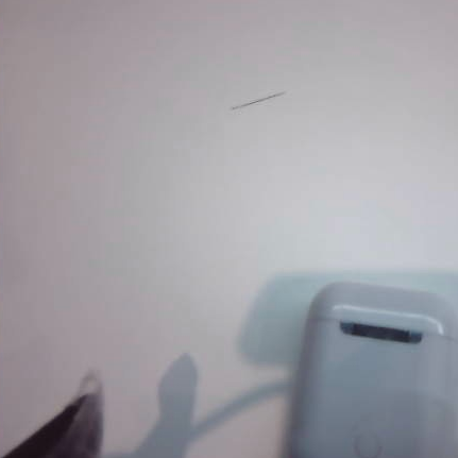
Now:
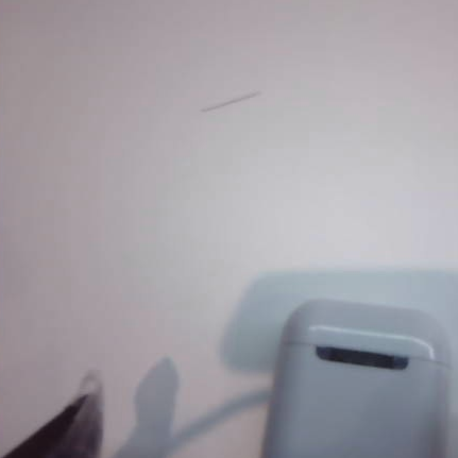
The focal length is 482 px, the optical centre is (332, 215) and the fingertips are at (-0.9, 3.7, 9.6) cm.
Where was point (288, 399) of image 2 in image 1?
[314, 372]
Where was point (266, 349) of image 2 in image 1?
[282, 343]
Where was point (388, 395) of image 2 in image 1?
[403, 367]
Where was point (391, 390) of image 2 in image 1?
[406, 362]
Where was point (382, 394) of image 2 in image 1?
[398, 366]
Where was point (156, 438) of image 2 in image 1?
[178, 429]
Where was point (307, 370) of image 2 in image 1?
[332, 344]
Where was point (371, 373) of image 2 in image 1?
[389, 347]
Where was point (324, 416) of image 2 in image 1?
[347, 385]
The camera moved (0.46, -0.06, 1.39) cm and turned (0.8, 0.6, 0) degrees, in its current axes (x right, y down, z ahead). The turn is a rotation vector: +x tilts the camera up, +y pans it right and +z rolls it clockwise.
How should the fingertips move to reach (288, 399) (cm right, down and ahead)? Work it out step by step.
In image 1: (314, 372)
Lens distortion: small
With the camera's turn undone = (314, 372) rotated by (-0.8, -0.6, 0) degrees = (309, 380)
Parallax in x = 309 - 288 = 21 px
Pixels from centre = 309 - 332 = -23 px
Depth = (focal length · move right - pixels from centre · move ahead) / parallax = (482 · 0.46 - (-23) · 1.39) / 21 = (221.72 - (-31.97)) / 21 = 253.69 / 21 = 12.1 cm
Right of the camera = (x - centre x) · depth / focal length = (288 - 332) · 12.1 / 482 = -1.1 cm
Down from the camera = (y - centre y) · depth / focal length = (399 - 215) · 12.1 / 482 = 4.6 cm
Offset = (right, down, depth) - fingertips = (-1.1, 4.6, 12.1) - (-0.9, 3.7, 9.6) = (-0.2, 0.9, 2.5) cm
Between the fingers? no
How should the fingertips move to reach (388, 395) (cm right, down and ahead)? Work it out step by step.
In image 1: (403, 367)
Lens distortion: small
With the camera's turn undone = (403, 367) rotated by (-0.8, -0.6, 0) degrees = (398, 374)
Parallax in y = 374 - 395 = -21 px
Pixels from centre = 374 - 215 = 159 px
Depth = (focal length · move down - pixels from centre · move ahead) / parallax = (482 · (-0.06) - 159 · 1.39) / (-21) = (-28.92 - 221.01) / (-21) = -249.93 / (-21) = 11.9 cm
Right of the camera = (x - centre x) · depth / focal length = (388 - 332) · 11.9 / 482 = 1.4 cm
Down from the camera = (y - centre y) · depth / focal length = (395 - 215) · 11.9 / 482 = 4.4 cm
Offset = (right, down, depth) - fingertips = (1.4, 4.4, 11.9) - (-0.9, 3.7, 9.6) = (2.3, 0.7, 2.3) cm
Between the fingers? no
